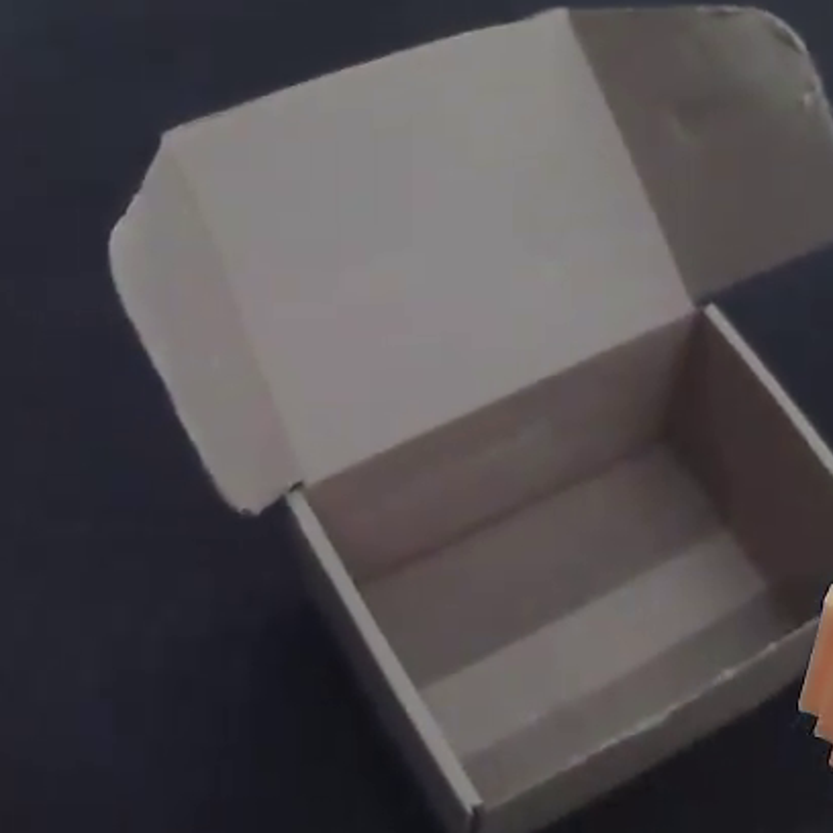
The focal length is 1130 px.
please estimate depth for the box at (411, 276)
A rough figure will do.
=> That's 38 cm.
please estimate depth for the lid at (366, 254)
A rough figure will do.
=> That's 37 cm.
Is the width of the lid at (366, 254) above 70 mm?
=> Yes.
